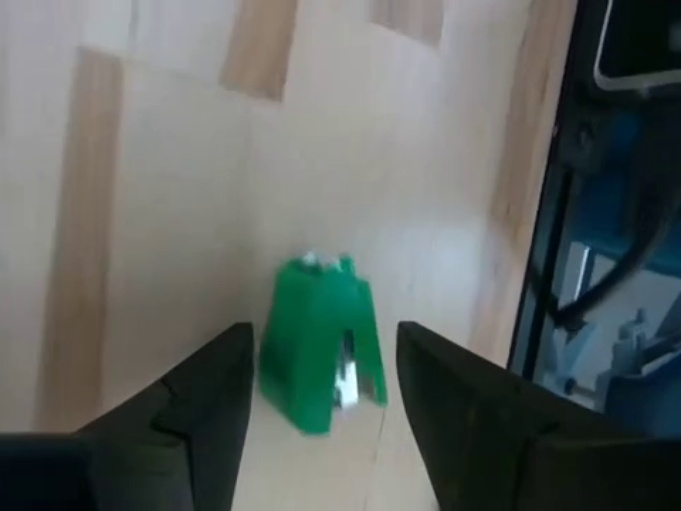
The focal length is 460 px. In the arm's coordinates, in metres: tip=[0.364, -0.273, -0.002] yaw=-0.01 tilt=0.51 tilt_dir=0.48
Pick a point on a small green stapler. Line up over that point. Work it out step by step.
Small green stapler: at (317, 341)
Where the gripper would land: (327, 340)
Gap right in the image ≈ -0.005 m
Gap up in the image ≈ 0.001 m
Image right, in the arm's axes = (cos(yaw), sin(yaw)) = (cos(-0.01), sin(-0.01)) = (1.000, -0.010)
Image up, in the arm's axes = (-sin(yaw), cos(yaw)) = (0.010, 1.000)
Move = gap right × image right + gap up × image up = -0.005 × (1.000, -0.010) + 0.001 × (0.010, 1.000) = (-0.005, 0.001) m
Goal = tip + move = (0.364, -0.273) + (-0.005, 0.001) = (0.359, -0.272) m
Distance to move = √((-0.005)² + 0.001²) = 0.005 m
Lined up before the move (within 0.02 m)? 0.005 < 0.02, so yes
